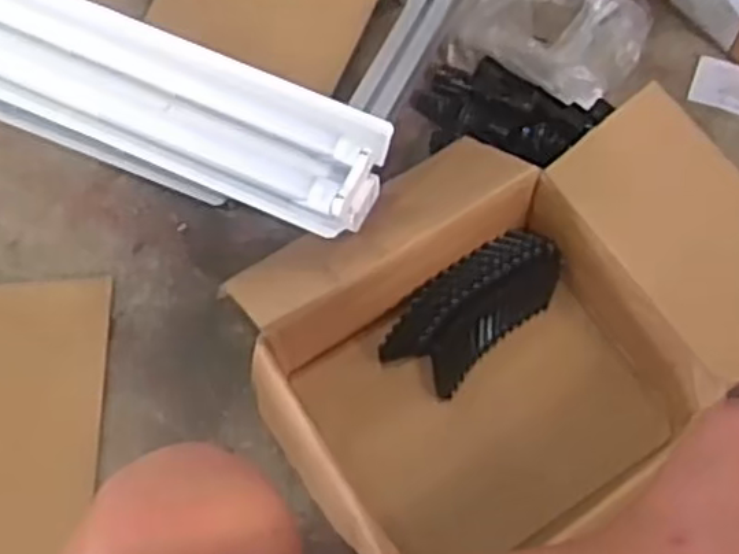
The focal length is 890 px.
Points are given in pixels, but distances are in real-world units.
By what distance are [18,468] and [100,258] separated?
0.753 ft

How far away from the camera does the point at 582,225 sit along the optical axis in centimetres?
81.3

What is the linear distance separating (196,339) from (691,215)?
1.655 ft

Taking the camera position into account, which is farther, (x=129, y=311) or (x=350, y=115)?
(x=129, y=311)

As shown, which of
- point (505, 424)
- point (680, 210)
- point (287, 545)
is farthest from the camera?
point (505, 424)

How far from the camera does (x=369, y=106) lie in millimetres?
854

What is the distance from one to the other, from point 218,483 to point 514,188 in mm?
503

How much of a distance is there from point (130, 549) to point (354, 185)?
0.435 metres

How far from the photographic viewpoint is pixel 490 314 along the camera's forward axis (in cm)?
89.5

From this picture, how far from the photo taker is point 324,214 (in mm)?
762

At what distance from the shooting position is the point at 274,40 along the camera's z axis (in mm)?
1020

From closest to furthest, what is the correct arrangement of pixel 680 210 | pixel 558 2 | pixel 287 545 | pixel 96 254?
pixel 287 545 < pixel 680 210 < pixel 96 254 < pixel 558 2

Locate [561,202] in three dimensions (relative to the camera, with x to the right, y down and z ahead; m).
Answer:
(0.181, -0.070, 0.829)

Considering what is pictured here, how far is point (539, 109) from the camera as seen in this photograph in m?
0.997

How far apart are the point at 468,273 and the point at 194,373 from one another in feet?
0.972

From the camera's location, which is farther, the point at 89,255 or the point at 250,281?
the point at 89,255

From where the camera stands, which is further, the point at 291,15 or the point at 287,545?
the point at 291,15

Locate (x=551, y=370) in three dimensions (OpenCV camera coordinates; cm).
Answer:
(18.6, 9.6, 89.8)

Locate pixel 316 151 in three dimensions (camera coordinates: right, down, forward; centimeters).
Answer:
(-4.6, -10.9, 78.1)

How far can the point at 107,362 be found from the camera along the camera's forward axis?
0.918 m

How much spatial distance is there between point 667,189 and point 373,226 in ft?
0.891

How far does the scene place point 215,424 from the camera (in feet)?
2.901

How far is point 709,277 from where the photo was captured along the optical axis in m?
0.777
